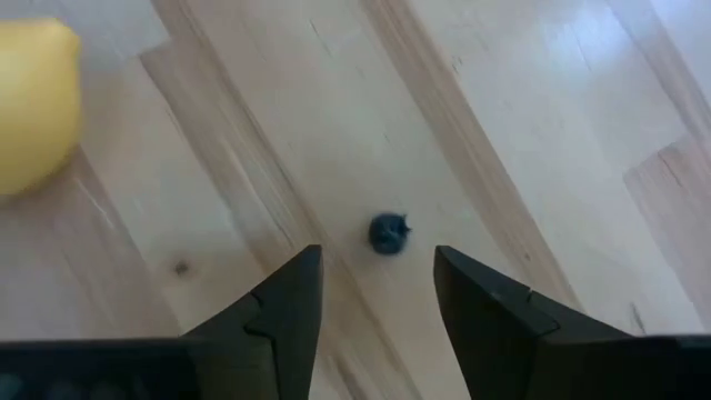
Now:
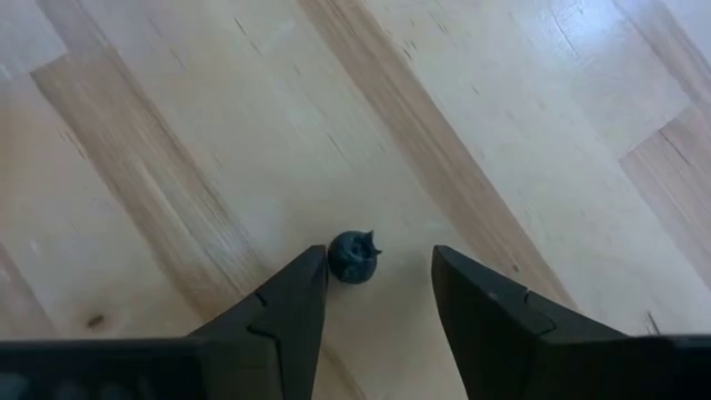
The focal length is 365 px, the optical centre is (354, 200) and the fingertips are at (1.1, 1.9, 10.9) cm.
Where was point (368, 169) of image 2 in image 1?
[411, 161]
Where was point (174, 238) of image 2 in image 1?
[250, 207]
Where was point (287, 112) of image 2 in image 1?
[349, 108]
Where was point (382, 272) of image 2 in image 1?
[415, 245]
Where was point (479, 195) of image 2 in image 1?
[502, 192]
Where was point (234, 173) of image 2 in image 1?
[302, 156]
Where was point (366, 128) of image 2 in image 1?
[413, 127]
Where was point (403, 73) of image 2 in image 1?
[450, 85]
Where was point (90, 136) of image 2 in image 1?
[185, 114]
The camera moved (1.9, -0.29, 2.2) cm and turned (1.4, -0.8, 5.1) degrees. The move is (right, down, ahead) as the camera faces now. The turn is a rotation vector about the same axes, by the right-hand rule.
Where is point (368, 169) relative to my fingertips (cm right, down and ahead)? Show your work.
Same point in image 1: (411, 161)
Lens distortion: small
Without the rotation = (411, 161) rotated by (-1.4, 0.8, -5.1) degrees = (413, 165)
Parallax in x = 413 - 368 = 45 px
Pixels from centre = 413 - 354 = 59 px
Depth = (focal length · move right - pixels from centre · move ahead) / parallax = (365 · 1.9 - 59 · 2.2) / 45 = (693.5 - 129.8) / 45 = 563.7 / 45 = 12.5 cm
Right of the camera = (x - centre x) · depth / focal length = (368 - 354) · 12.5 / 365 = 0.5 cm
Down from the camera = (y - centre y) · depth / focal length = (169 - 200) · 12.5 / 365 = -1.1 cm
Offset = (right, down, depth) - fingertips = (0.5, -1.1, 12.5) - (1.1, 1.9, 10.9) = (-0.6, -3.0, 1.6) cm
Is that point where the fingertips would close? no
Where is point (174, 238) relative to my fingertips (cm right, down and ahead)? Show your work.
Same point in image 1: (250, 207)
Lens distortion: small
Without the rotation = (250, 207) rotated by (-1.4, 0.8, -5.1) degrees = (257, 225)
Parallax in x = 257 - 174 = 83 px
Pixels from centre = 257 - 354 = -97 px
Depth = (focal length · move right - pixels from centre · move ahead) / parallax = (365 · 1.9 - (-97) · 2.2) / 83 = (693.5 - (-213.4)) / 83 = 906.9 / 83 = 10.9 cm
Right of the camera = (x - centre x) · depth / focal length = (174 - 354) · 10.9 / 365 = -5.4 cm
Down from the camera = (y - centre y) · depth / focal length = (238 - 200) · 10.9 / 365 = 1.1 cm
Offset = (right, down, depth) - fingertips = (-5.4, 1.1, 10.9) - (1.1, 1.9, 10.9) = (-6.5, -0.8, 0.0) cm
Is that point where the fingertips would close? no
